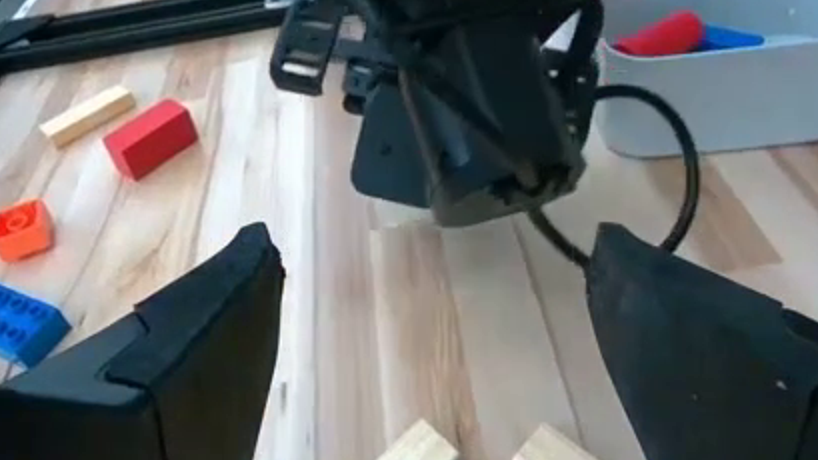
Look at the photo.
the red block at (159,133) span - 6 cm
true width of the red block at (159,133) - 4 cm
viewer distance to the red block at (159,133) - 49 cm
